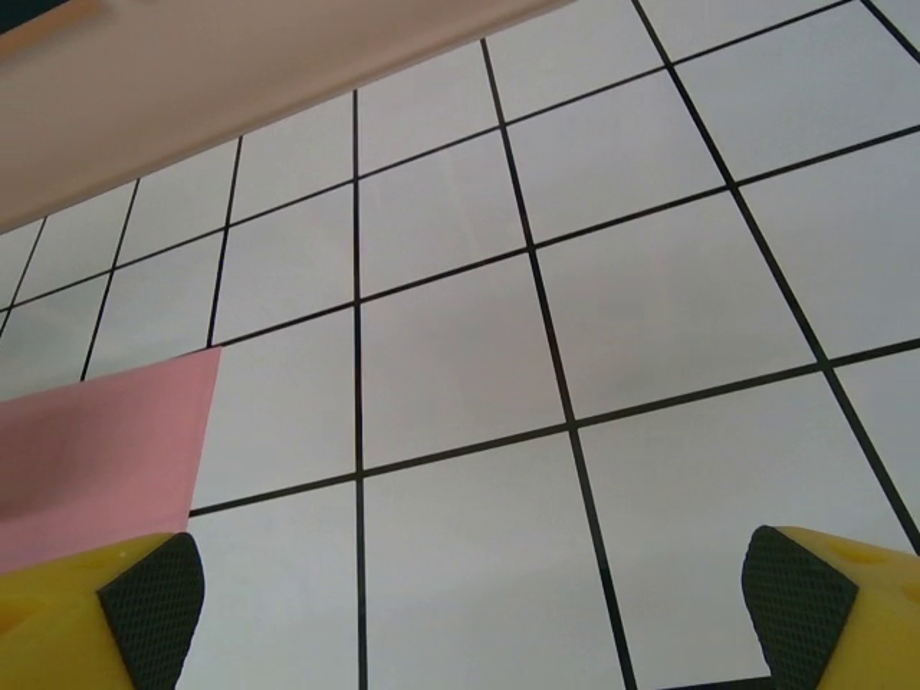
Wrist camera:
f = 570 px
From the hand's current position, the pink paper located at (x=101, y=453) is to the left.
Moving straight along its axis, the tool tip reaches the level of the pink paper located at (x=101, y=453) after 19.6 centimetres.
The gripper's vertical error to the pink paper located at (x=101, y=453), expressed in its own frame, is 12.6 centimetres down.
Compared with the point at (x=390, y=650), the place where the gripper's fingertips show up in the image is higher.
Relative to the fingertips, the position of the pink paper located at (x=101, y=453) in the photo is higher.
